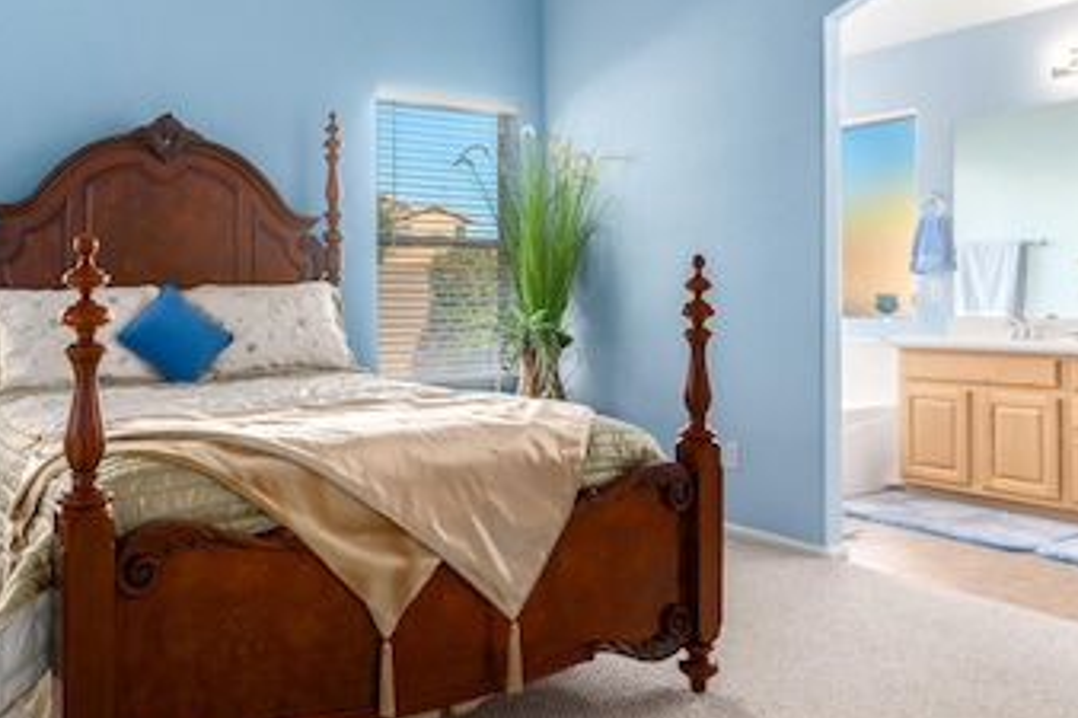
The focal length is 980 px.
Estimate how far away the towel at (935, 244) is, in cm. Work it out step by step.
Edge pixels: (932, 215), (932, 275)
Physical span ~ 34.8 cm
Span in the image = 275 - 215 = 60 px
Distance from the camera = focal length * physical span / span in the image = 980 * 34.8 / 60 = 568.4 cm
